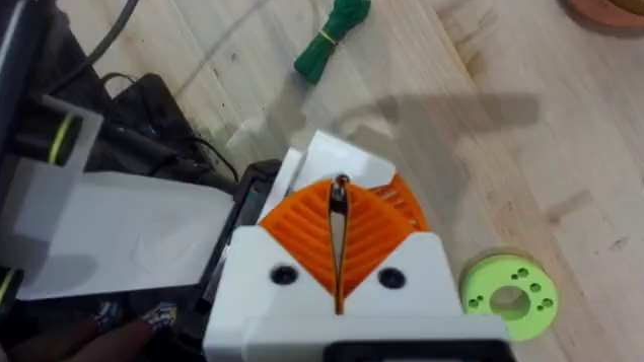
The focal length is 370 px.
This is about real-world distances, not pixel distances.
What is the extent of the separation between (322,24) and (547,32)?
0.703ft

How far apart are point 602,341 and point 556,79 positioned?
0.270 metres

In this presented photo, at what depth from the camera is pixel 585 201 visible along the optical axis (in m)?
0.357

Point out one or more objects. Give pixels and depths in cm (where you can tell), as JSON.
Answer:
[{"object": "thin dark screw", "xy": [339, 196]}, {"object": "green vegetable", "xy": [333, 35], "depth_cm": 37.0}]

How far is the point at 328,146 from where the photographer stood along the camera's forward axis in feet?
0.697

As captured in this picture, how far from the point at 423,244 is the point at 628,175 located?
33.4 centimetres

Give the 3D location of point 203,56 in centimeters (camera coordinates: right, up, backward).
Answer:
(-13.3, 14.0, -41.6)

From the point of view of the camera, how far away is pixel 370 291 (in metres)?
0.112

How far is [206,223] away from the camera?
0.227m

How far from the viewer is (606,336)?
375 millimetres

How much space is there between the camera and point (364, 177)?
0.212 meters

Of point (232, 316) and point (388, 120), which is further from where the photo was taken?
point (388, 120)

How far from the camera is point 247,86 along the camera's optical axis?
0.411 m

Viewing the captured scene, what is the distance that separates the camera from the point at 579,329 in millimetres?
379

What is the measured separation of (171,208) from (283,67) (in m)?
0.238

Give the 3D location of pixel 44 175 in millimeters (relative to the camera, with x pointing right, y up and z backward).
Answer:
(-119, 2, -160)

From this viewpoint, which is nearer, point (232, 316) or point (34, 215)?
point (232, 316)

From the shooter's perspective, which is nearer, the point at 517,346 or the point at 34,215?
the point at 34,215
